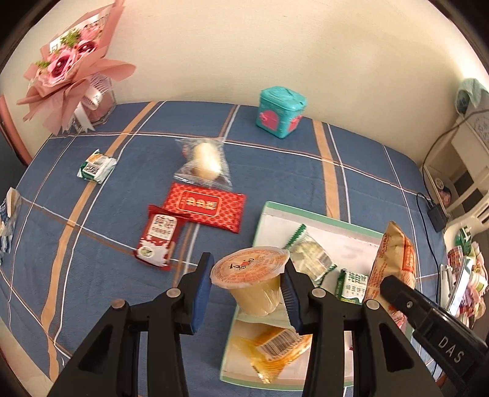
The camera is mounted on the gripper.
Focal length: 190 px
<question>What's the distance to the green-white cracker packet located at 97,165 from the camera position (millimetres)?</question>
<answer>258 mm</answer>
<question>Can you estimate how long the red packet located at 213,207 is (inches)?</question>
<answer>4.4 in</answer>
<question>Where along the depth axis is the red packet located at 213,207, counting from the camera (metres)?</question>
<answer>0.258 m</answer>
